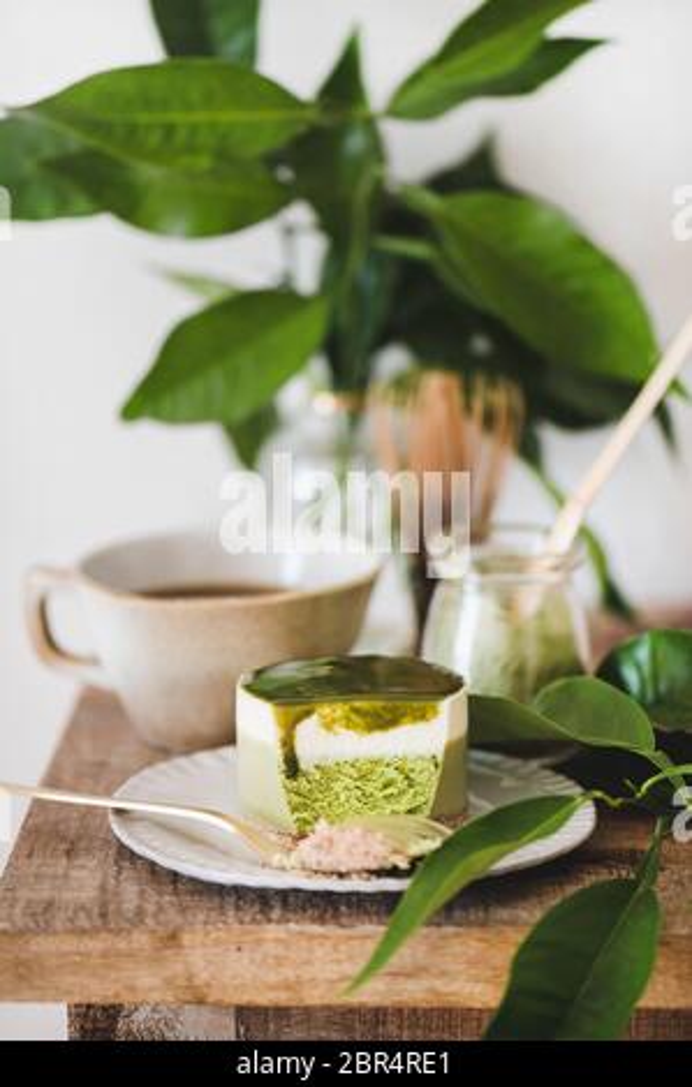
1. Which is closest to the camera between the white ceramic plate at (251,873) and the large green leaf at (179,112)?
The white ceramic plate, I think.
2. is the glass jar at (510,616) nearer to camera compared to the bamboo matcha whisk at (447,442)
yes
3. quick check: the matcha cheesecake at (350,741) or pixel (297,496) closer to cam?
The closer one is the matcha cheesecake at (350,741).
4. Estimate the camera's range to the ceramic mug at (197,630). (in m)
Close to 0.957 m.
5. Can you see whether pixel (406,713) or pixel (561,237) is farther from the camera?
I'd go with pixel (561,237).
